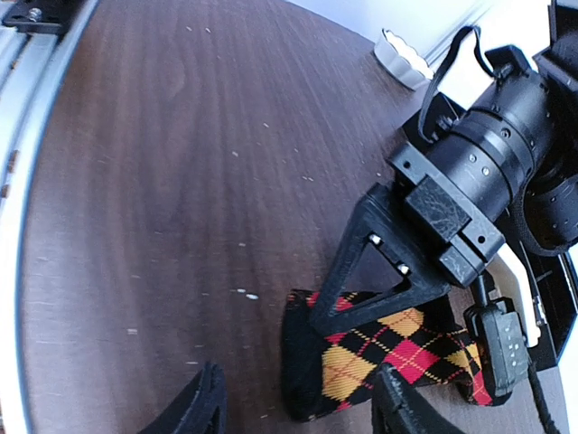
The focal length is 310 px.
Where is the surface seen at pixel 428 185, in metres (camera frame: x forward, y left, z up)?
(0.121, -0.057, 0.012)

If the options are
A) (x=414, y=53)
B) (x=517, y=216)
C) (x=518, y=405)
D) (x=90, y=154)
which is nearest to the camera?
(x=90, y=154)

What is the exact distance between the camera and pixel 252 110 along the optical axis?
0.248 metres

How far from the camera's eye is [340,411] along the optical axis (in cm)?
15.9

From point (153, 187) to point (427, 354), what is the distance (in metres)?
0.223

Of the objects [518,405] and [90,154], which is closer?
[90,154]

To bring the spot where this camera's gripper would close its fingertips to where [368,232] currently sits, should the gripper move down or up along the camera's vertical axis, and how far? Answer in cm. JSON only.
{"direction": "up", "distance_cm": 4.6}

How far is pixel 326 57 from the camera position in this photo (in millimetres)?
382

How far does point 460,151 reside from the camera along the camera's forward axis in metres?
0.139

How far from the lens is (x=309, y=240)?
213mm

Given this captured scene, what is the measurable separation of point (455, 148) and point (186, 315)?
164 mm

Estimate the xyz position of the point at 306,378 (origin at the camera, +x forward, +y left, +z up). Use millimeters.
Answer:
(154, -7, -91)

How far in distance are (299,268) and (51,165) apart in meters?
0.168

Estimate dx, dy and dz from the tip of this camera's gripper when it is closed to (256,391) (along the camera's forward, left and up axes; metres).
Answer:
(0.052, 0.021, -0.039)

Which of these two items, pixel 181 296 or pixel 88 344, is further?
pixel 181 296

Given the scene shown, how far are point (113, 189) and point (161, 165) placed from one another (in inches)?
1.38

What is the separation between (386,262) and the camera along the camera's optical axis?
0.243m

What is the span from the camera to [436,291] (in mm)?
135

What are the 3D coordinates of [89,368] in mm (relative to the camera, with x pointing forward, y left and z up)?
(107, 94, -71)

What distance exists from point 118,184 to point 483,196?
0.198 meters

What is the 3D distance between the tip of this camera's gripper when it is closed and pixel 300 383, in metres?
0.071

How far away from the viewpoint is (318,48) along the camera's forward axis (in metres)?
0.388

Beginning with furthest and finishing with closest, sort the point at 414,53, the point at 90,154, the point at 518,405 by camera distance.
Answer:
the point at 414,53 > the point at 518,405 > the point at 90,154

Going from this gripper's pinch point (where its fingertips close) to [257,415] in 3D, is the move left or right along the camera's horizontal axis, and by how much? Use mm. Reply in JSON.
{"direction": "left", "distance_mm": 20}

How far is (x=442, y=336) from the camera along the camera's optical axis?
20.9 centimetres

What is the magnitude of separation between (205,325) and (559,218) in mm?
229

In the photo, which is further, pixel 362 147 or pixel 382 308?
pixel 362 147
